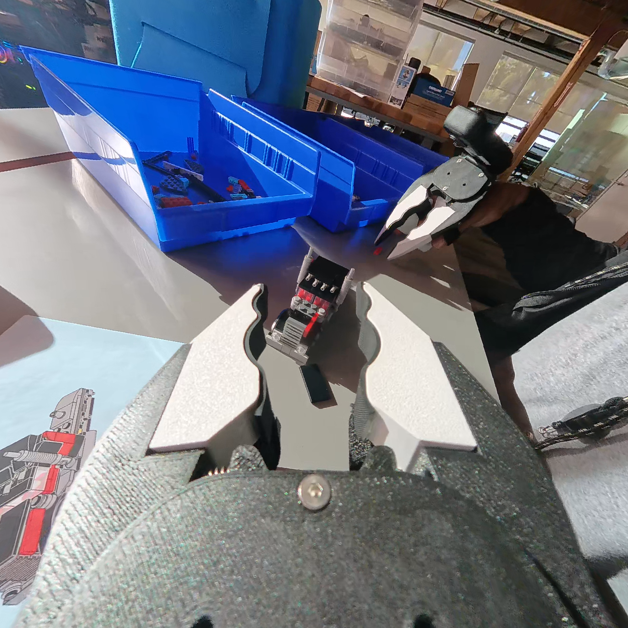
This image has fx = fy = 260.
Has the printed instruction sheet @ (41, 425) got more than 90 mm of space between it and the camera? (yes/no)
yes
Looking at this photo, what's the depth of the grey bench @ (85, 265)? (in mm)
The grey bench @ (85, 265) sits about 232 mm away.
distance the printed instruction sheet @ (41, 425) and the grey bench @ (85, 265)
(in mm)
Estimated: 146 mm.
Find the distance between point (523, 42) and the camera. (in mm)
Somewhere near 4735 mm.
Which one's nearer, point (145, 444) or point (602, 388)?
Going with point (145, 444).
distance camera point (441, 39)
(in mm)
I'd say 4910 mm.
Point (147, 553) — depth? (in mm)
43 mm from the camera.
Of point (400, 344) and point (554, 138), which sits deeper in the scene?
Point (554, 138) is further.
